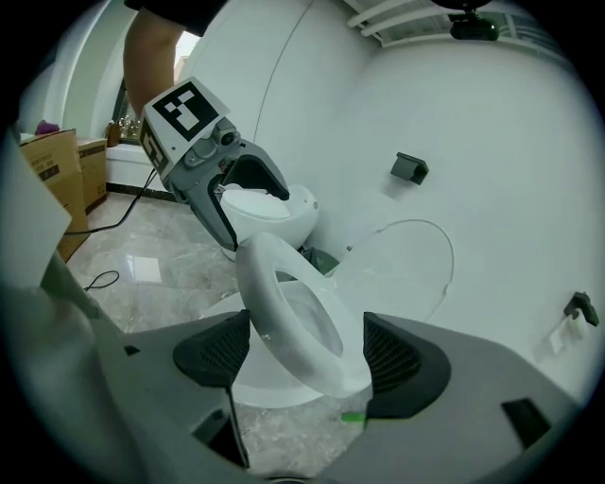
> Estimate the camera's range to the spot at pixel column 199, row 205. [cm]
Around 12.8 cm.
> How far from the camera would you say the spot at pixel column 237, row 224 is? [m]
Close to 0.781 m.
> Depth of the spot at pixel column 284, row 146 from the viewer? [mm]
It's roughly 1286 mm from the lens.
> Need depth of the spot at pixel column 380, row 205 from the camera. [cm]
Estimated at 81.4 cm.
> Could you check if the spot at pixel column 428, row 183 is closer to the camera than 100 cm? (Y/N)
Y
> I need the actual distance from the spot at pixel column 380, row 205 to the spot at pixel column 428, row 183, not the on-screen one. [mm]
About 307 mm.
